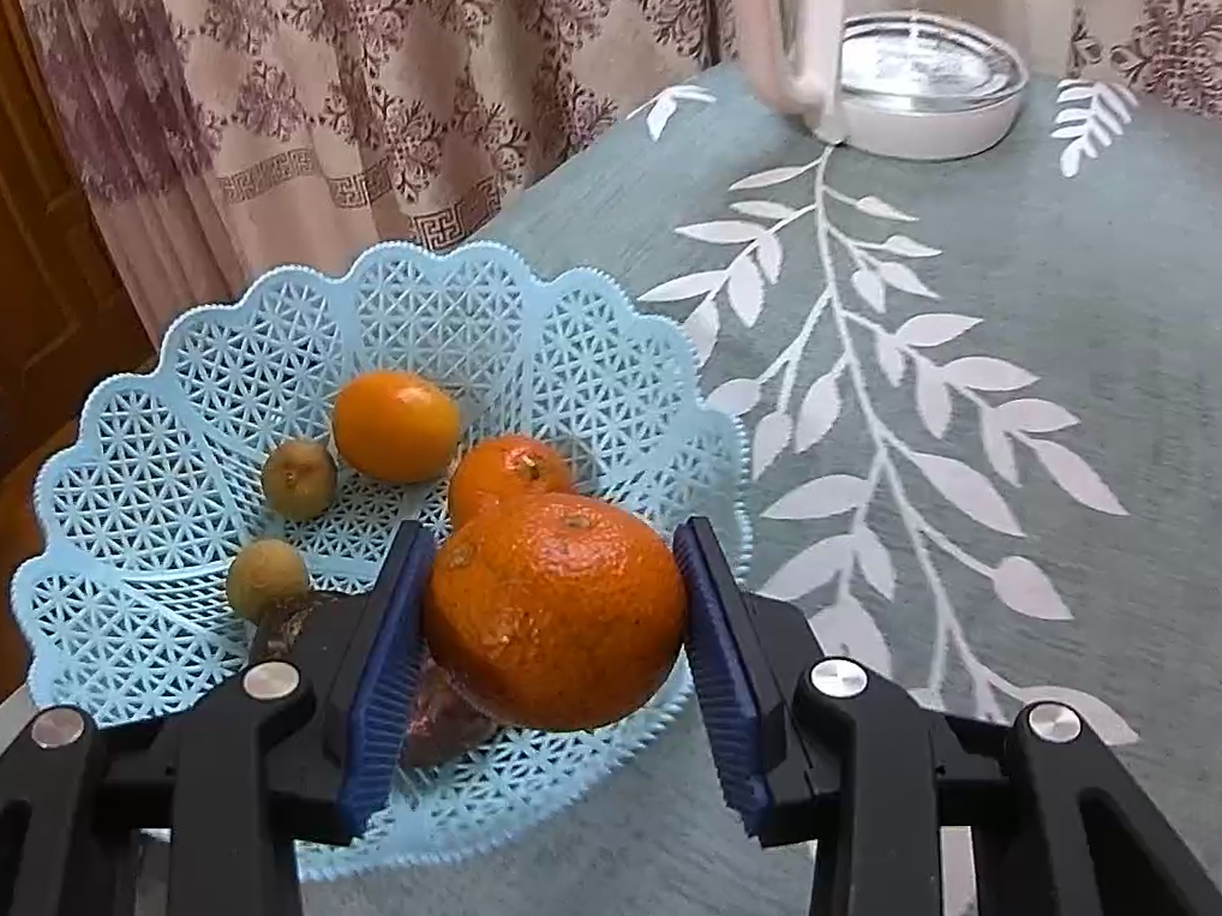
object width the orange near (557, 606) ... 4 cm
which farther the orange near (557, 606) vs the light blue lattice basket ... The light blue lattice basket
